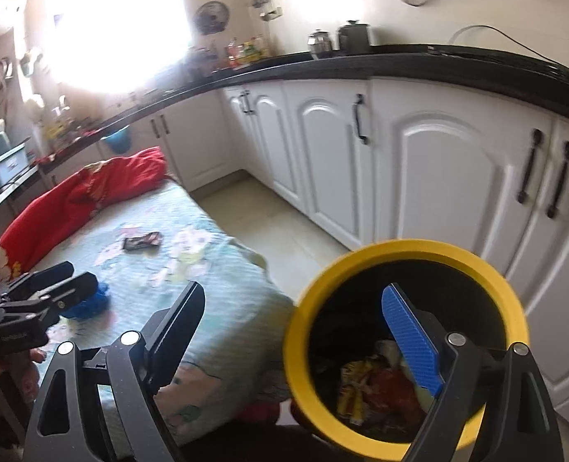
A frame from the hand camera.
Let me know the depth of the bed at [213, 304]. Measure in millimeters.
244 millimeters.
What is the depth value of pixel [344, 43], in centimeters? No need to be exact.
85 centimeters.
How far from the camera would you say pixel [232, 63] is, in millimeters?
1475 millimeters.
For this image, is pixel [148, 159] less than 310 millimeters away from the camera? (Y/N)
N.
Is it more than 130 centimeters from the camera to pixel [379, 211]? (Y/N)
N.
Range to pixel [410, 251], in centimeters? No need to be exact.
31 centimeters.
